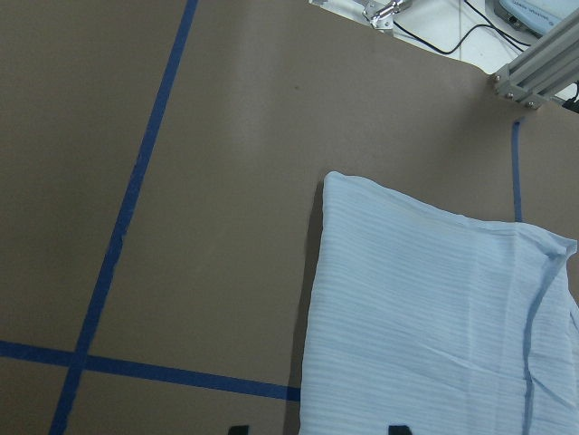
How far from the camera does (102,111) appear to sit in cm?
35.2

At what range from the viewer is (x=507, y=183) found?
0.481 m

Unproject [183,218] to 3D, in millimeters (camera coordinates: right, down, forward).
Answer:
(-88, -1, 346)

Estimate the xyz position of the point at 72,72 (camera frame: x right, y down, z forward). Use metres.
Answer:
(-0.183, -0.124, 0.354)

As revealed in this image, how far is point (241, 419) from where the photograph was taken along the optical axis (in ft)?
1.025

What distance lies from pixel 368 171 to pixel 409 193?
4.9 cm

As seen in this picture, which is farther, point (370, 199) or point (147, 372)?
point (370, 199)

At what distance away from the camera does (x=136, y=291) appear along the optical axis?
0.316 metres

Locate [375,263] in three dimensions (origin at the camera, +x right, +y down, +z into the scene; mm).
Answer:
(79, 40, 389)

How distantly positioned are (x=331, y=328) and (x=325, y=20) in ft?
1.093

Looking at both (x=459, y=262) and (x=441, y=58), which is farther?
(x=441, y=58)

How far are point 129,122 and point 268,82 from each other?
0.459 feet

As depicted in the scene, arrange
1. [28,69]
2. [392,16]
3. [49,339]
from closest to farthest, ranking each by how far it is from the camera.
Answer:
[49,339] → [28,69] → [392,16]

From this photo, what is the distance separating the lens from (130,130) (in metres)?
0.355

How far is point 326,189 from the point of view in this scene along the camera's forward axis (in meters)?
0.397

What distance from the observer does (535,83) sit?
1.624ft

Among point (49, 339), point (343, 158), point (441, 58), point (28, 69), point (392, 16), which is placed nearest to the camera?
point (49, 339)

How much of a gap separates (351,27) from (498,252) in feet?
0.971

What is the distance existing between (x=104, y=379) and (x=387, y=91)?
1.271 ft

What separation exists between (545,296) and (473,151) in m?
0.174

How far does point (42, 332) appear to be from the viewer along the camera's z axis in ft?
0.948

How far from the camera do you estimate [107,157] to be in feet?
1.119
